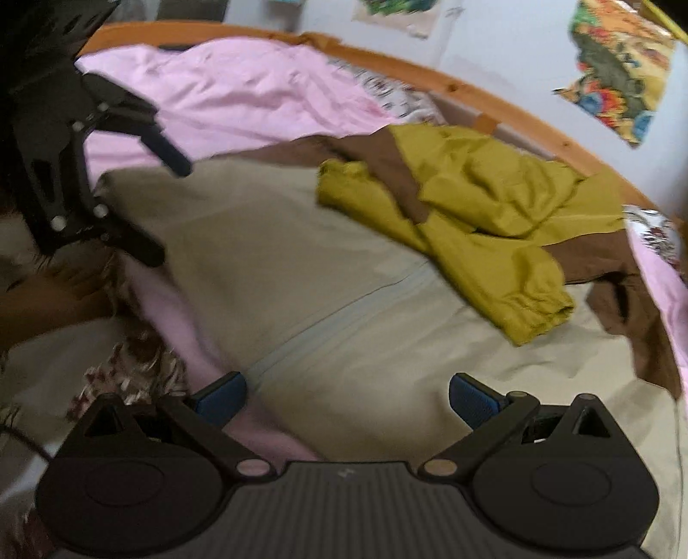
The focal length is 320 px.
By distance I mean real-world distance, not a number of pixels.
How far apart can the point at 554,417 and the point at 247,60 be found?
2.219 feet

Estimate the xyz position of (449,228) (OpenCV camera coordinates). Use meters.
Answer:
(0.111, -0.077, 0.319)

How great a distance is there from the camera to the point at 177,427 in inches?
2.66

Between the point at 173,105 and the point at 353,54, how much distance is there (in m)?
0.548

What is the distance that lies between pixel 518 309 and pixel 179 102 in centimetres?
54.0

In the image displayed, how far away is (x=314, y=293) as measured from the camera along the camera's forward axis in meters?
0.222

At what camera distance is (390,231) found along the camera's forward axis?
1.018 ft

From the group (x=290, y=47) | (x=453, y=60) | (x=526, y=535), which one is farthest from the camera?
(x=453, y=60)

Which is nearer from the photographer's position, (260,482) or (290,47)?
(260,482)

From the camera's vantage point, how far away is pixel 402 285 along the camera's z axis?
25.4 cm

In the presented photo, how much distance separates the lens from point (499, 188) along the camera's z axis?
1.151ft

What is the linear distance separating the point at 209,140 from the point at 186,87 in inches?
5.15

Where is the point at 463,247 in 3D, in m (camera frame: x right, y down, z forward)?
(0.120, -0.054, 0.305)

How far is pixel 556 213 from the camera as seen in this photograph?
391 mm

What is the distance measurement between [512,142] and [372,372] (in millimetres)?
671

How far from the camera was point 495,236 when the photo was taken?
0.366m

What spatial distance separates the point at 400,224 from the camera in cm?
31.4

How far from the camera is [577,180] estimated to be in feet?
1.371

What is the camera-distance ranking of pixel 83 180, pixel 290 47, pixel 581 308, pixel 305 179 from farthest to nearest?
pixel 290 47, pixel 305 179, pixel 581 308, pixel 83 180

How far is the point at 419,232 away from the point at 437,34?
2.276 ft

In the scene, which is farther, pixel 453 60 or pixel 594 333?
pixel 453 60

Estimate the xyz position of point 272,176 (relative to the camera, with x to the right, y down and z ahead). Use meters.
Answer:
(-0.083, -0.143, 0.342)
